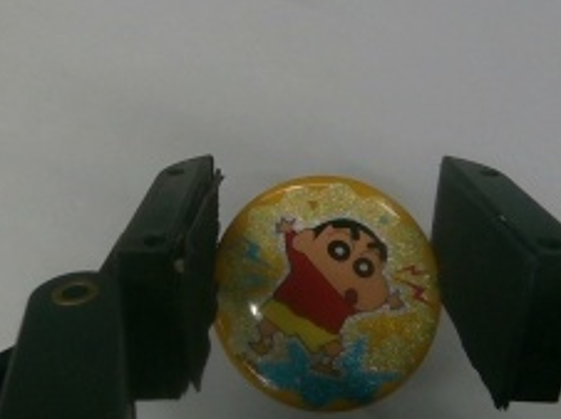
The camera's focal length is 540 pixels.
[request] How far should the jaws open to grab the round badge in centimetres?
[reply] 3.5
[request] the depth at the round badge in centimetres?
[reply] 8.6
